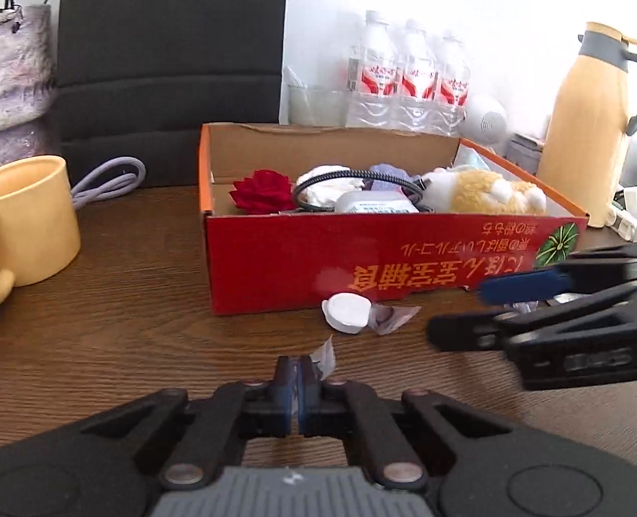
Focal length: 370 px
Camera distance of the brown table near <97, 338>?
7.6 inches.

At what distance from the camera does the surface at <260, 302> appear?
8.9 inches.

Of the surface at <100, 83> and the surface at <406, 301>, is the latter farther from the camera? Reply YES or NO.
NO.

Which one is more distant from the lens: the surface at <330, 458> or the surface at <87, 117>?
The surface at <87, 117>.

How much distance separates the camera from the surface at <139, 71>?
12.8 inches.

